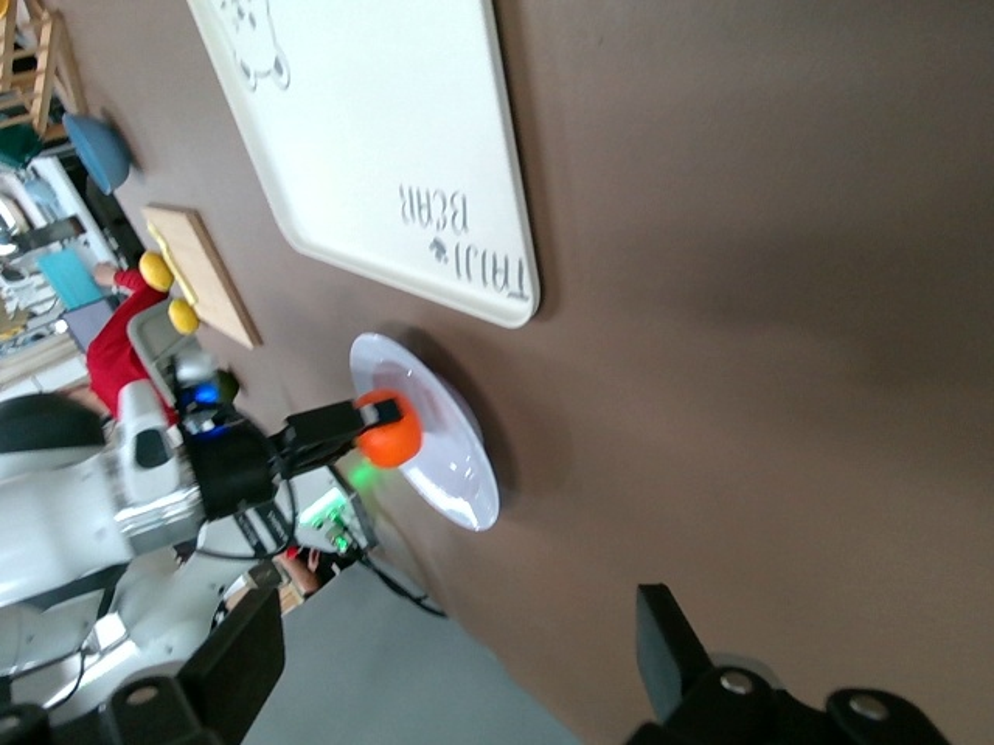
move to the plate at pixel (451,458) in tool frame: Left 0.035 m, then down 0.076 m, then forward 0.439 m
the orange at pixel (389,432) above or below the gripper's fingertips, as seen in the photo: Above
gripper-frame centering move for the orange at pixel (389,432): Left 0.089 m, then down 0.039 m
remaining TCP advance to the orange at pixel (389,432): 0.392 m
